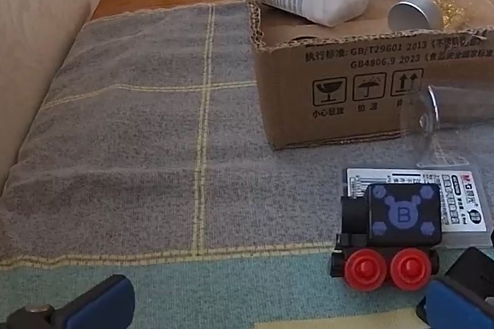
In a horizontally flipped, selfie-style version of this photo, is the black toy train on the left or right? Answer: left
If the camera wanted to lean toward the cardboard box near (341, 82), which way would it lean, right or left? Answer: right
